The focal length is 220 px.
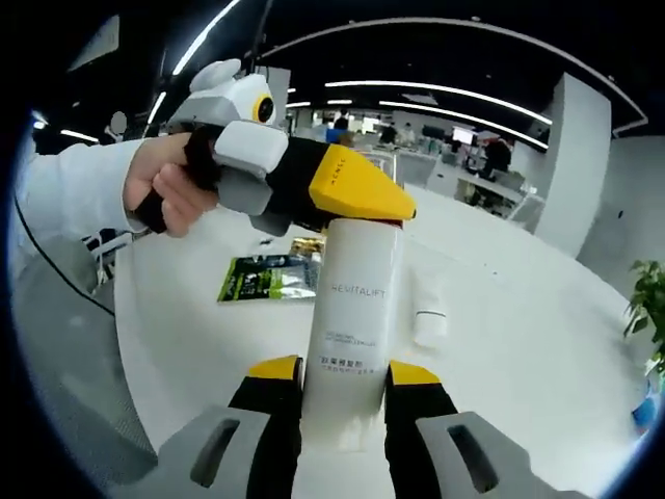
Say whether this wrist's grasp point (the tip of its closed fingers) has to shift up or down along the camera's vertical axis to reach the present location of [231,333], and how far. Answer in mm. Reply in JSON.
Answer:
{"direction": "down", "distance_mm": 35}

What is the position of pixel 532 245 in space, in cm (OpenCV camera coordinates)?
(69.5, -5.0, 60.1)

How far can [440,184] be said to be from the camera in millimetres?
2116

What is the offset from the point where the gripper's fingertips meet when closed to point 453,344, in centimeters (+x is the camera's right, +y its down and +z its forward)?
(13.0, 5.7, 12.2)

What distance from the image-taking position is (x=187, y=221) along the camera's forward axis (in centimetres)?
11.9

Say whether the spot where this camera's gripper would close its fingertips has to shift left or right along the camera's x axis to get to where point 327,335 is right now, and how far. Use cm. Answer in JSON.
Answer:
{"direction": "left", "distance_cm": 1.9}

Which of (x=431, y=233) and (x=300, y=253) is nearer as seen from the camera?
(x=300, y=253)

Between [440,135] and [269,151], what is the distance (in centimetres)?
569.7

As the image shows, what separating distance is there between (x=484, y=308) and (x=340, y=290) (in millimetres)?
331

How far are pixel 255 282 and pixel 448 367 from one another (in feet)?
0.95

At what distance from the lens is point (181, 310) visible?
240 millimetres

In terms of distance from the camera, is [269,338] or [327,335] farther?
[269,338]

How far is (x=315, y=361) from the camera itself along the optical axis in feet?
0.29

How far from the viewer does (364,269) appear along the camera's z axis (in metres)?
0.09

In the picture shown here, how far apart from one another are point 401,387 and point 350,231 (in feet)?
0.23

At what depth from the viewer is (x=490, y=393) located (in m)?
0.18

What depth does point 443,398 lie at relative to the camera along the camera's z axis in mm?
67

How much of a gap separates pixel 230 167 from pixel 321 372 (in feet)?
0.34

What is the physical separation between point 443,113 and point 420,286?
578.3cm

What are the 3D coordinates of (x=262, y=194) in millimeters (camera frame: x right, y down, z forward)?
(-39, -30, 94)

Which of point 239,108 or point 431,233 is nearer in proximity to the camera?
point 239,108

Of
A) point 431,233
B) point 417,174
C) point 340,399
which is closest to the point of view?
point 340,399

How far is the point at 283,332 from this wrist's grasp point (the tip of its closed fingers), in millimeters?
150

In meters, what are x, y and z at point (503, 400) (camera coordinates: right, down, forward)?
(0.189, 0.170, 0.171)

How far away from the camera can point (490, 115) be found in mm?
3612

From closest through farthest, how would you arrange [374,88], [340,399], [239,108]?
[340,399], [239,108], [374,88]

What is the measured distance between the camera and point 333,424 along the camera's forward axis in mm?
75
